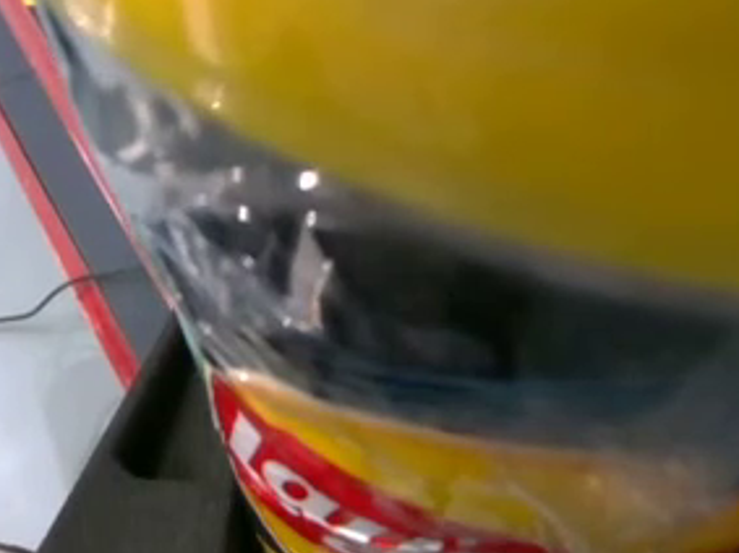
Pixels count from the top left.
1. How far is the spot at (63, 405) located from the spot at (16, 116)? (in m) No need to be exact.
0.5
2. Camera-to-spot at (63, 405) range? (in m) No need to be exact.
1.2
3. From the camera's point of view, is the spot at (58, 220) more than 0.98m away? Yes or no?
yes
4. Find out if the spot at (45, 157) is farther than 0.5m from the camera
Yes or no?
yes
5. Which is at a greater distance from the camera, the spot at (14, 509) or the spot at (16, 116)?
spot at (16, 116)
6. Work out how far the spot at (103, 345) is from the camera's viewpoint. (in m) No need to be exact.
1.2
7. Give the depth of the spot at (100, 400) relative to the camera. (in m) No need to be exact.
1.2
